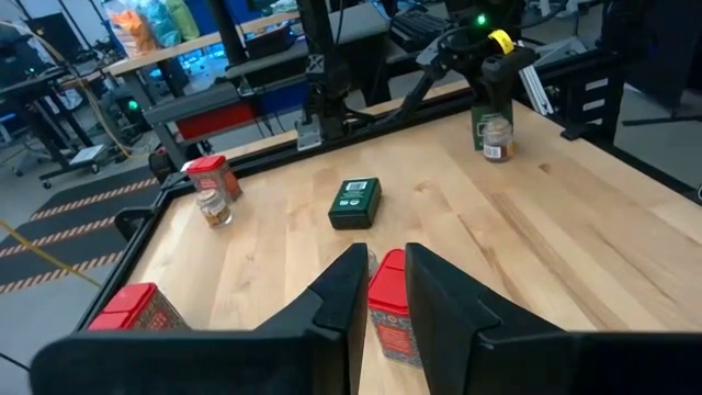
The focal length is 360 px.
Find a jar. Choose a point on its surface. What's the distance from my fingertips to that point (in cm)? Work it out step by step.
Where the fingertips would meet: pixel (386, 263), depth ≈ 11.0 cm
Jar: pixel (213, 206), depth ≈ 57.6 cm
Ahead = object depth − fingertip depth = 57.6 − 11.0 = 46.6 cm
Right of the fingertips ≈ -23.8 cm
Down from the fingertips ≈ -1.0 cm
Distance = √(ahead² + right² + down²) = √(46.6² + (-23.8)² + (-1.0)²) = 52.3 cm
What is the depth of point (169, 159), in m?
2.397
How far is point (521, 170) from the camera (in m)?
0.505
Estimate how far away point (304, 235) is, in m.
0.513
